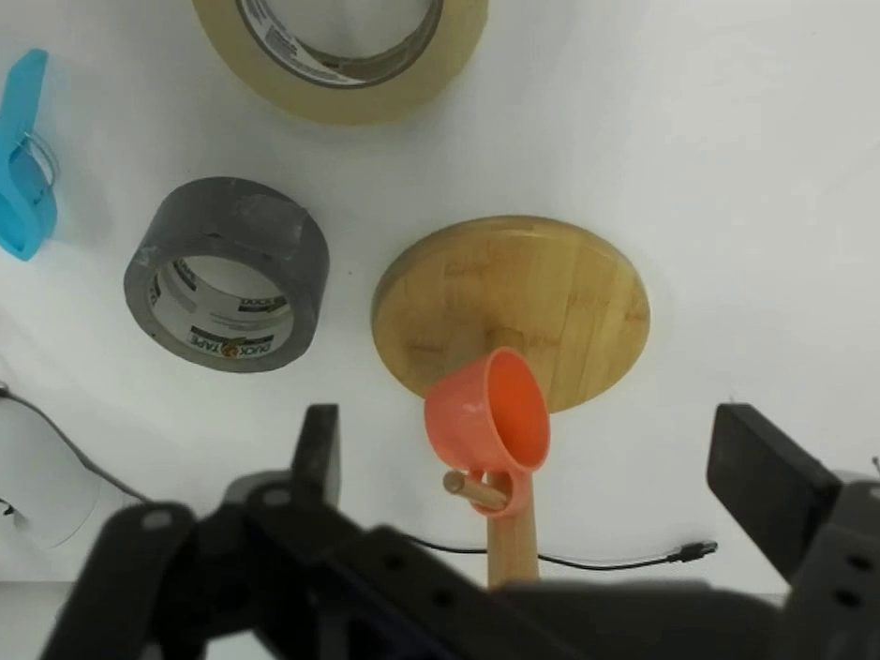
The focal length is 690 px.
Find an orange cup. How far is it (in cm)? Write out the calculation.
Location: (484, 404)
Endpoints: (460, 369), (531, 497)
Span in the image = √((531 − 460)² + (497 − 369)²) = 146 px
True span ≈ 6.7 cm
Depth = focal length × true span ÷ span in the image = 690 × 6.7 ÷ 146 = 31.7 cm
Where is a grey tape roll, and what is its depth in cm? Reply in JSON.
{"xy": [233, 329], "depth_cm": 40.0}
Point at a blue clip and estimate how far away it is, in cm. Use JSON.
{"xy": [8, 190], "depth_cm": 34.7}
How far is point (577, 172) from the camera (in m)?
0.338
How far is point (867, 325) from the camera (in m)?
0.395
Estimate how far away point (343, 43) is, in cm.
30.3
